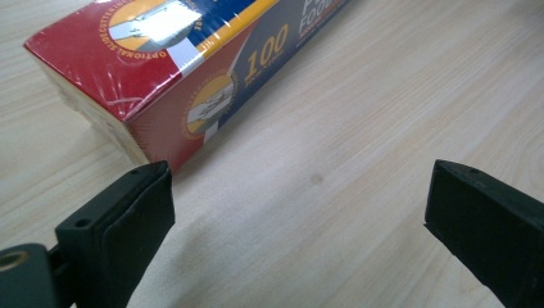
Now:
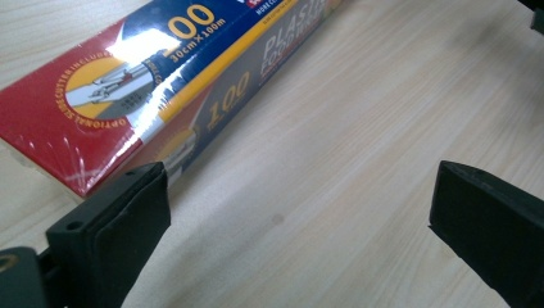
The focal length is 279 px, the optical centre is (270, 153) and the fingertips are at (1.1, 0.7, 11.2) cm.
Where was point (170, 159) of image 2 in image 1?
[207, 107]
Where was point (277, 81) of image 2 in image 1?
[315, 45]
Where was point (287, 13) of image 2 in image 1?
out of view
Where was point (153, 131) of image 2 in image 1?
[193, 65]
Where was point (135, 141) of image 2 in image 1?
[175, 74]
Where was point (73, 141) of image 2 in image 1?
[115, 70]
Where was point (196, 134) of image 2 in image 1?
[234, 84]
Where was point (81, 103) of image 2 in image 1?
[123, 36]
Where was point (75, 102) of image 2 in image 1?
[117, 35]
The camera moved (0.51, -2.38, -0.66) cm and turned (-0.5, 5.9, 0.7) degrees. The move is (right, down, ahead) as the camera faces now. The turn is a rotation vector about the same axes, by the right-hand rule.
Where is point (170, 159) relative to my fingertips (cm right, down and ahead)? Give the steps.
In image 1: (207, 107)
Lens distortion: small
Corrected for the turn = (207, 107) rotated by (0.5, -5.9, -0.7) degrees = (175, 104)
Disparity in y = 104 - 159 = -55 px
Pixels from centre = 104 - 153 = -49 px
Depth = (focal length · move down - pixels from centre · move ahead) / disparity = (279 · (-2.38) - (-49) · (-0.66)) / (-55) = (-664.02 - 32.34) / (-55) = -696.36 / (-55) = 12.7 cm
Right of the camera = (x - centre x) · depth / focal length = (170 - 270) · 12.7 / 279 = -4.6 cm
Down from the camera = (y - centre y) · depth / focal length = (159 - 153) · 12.7 / 279 = 0.3 cm
Offset = (right, down, depth) - fingertips = (-4.6, 0.3, 12.7) - (1.1, 0.7, 11.2) = (-5.7, -0.4, 1.5) cm
Would the fingertips close on that exact spot? no
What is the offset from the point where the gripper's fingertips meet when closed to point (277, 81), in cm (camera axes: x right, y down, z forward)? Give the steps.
In image 1: (315, 45)
Lens distortion: small
Corrected for the turn = (315, 45) rotated by (0.5, -5.9, -0.7) degrees = (285, 43)
Disparity in y = 43 - 81 = -38 px
Pixels from centre = 43 - 153 = -110 px
Depth = (focal length · move down - pixels from centre · move ahead) / disparity = (279 · (-2.38) - (-110) · (-0.66)) / (-38) = (-664.02 - 72.6) / (-38) = -736.62 / (-38) = 19.4 cm
Right of the camera = (x - centre x) · depth / focal length = (277 - 270) · 19.4 / 279 = 0.5 cm
Down from the camera = (y - centre y) · depth / focal length = (81 - 153) · 19.4 / 279 = -5.0 cm
Offset = (right, down, depth) - fingertips = (0.5, -5.0, 19.4) - (1.1, 0.7, 11.2) = (-0.6, -5.7, 8.2) cm
Would the fingertips close on that exact spot? no
